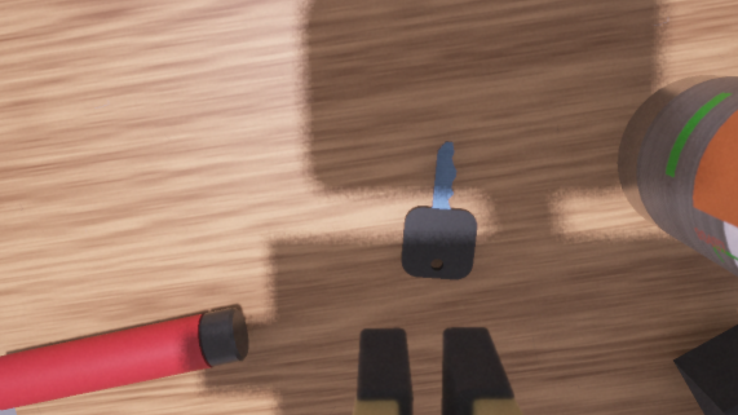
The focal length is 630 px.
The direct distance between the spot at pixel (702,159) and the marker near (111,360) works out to 7 inches.
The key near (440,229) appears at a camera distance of 8 inches.
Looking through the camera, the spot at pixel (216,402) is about 8 inches away.
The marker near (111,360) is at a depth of 8 inches.
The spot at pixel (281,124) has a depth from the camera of 8 inches.
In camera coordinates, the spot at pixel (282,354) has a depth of 8 inches.
